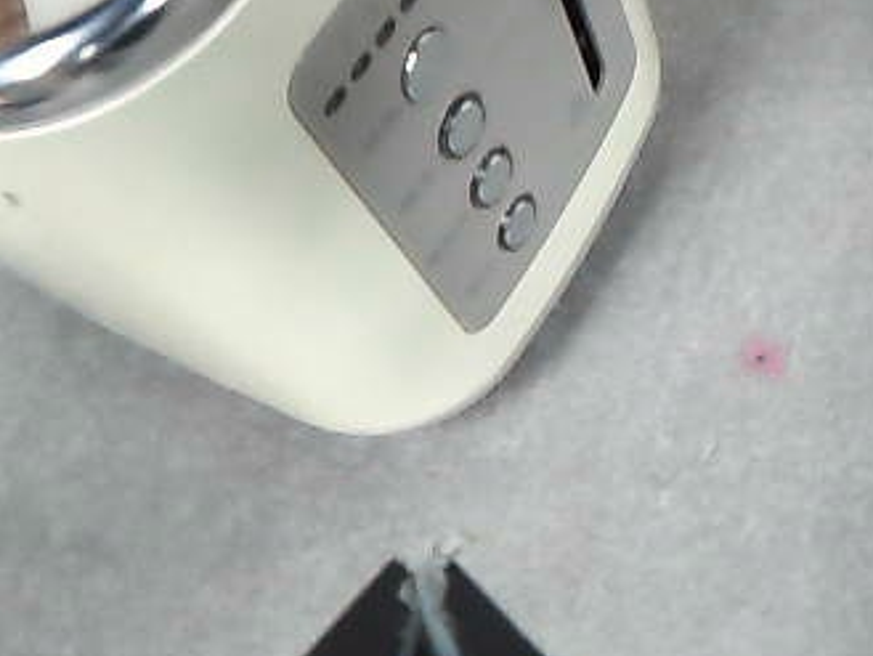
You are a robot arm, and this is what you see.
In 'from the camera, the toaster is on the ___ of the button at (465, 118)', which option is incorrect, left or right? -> Right
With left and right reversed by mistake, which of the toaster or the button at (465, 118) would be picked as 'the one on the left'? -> The button
